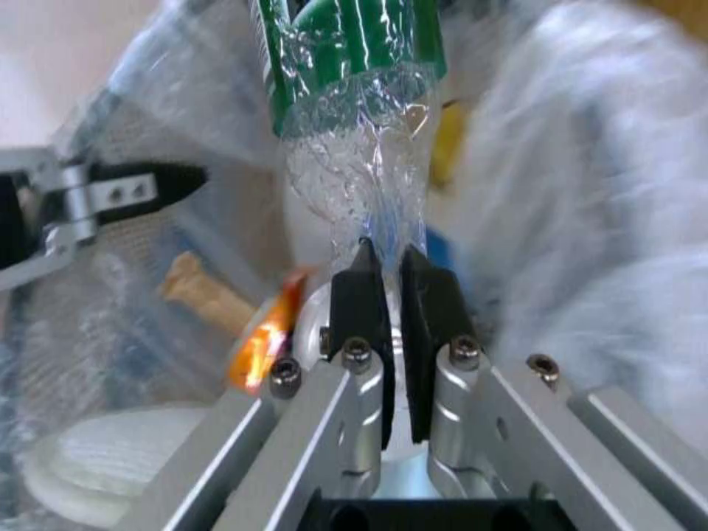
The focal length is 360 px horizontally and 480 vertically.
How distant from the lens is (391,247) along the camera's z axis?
12.8cm

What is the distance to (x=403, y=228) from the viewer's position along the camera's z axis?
13.0cm

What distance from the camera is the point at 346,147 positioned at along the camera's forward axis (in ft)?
0.418

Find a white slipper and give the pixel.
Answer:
(110, 458)

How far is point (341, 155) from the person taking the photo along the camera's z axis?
12.8 centimetres

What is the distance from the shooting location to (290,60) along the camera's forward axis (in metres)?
0.123

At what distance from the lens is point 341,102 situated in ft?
0.402

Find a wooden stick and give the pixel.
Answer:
(207, 295)

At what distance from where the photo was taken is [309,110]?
0.126 meters

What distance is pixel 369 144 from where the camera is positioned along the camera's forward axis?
126 millimetres

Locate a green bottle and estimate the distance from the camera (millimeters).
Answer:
(354, 95), 121 millimeters
